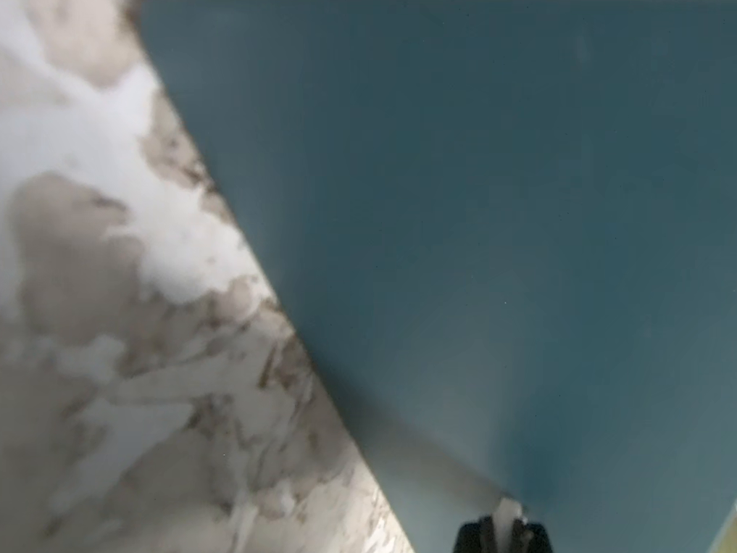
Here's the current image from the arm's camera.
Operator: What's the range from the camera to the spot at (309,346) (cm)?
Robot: 8.6 cm
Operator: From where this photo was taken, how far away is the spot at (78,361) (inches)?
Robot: 2.3 in
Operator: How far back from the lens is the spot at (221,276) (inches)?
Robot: 2.8 in
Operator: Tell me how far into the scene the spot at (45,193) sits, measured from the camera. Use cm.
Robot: 5.2 cm
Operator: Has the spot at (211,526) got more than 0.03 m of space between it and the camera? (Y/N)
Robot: Y
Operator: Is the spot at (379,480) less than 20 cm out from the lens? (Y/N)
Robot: Y
